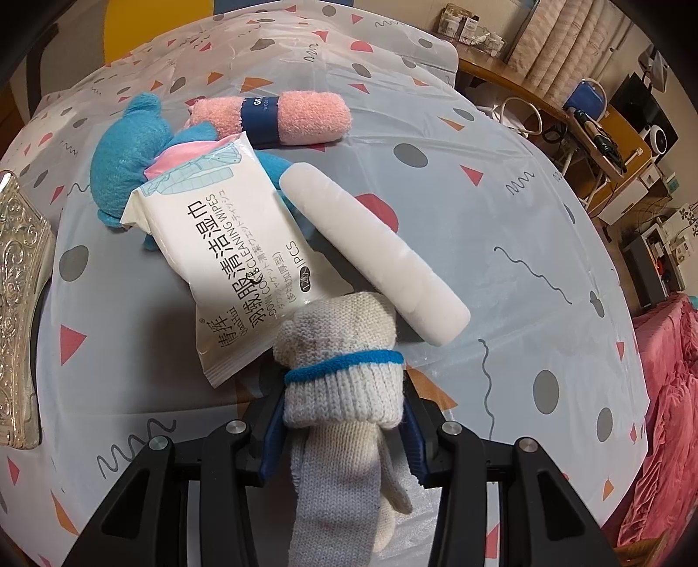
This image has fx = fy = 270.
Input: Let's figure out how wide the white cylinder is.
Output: 2.1 cm
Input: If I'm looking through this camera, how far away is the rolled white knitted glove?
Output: 9.1 cm
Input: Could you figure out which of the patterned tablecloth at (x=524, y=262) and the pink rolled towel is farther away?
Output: the patterned tablecloth
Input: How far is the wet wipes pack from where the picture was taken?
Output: 11.3 cm
